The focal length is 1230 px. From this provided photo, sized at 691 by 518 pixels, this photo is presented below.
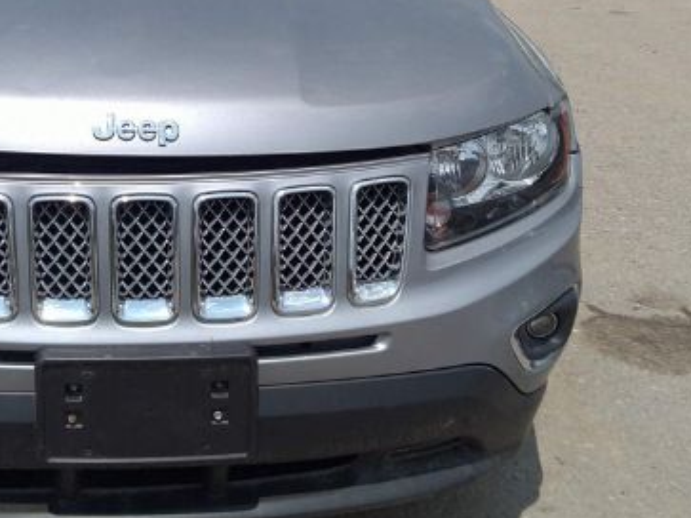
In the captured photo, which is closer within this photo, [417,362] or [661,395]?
[417,362]

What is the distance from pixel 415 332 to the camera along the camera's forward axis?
2.42 metres

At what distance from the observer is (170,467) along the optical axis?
90.5 inches

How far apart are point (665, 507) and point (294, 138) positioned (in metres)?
1.58

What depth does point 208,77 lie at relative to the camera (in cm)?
229

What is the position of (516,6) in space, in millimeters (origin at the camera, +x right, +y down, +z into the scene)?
(1318, -1956, 9641)

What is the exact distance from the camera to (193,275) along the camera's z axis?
2238 millimetres

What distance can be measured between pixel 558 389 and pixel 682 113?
3.44 m

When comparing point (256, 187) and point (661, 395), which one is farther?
point (661, 395)

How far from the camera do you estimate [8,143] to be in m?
2.12

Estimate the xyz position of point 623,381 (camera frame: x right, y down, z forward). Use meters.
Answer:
(0.81, 0.35, 3.87)

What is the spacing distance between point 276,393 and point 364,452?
0.25m

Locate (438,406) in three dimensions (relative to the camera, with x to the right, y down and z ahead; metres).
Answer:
(0.17, 0.28, 2.48)

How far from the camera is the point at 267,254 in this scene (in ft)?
7.45

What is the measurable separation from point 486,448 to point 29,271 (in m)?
1.04

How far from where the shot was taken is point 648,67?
7.80 metres

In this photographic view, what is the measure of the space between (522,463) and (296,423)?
1213 millimetres

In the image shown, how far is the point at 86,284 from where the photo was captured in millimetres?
2210

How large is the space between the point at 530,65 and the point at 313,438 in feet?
3.31

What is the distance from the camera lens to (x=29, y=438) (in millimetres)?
2206
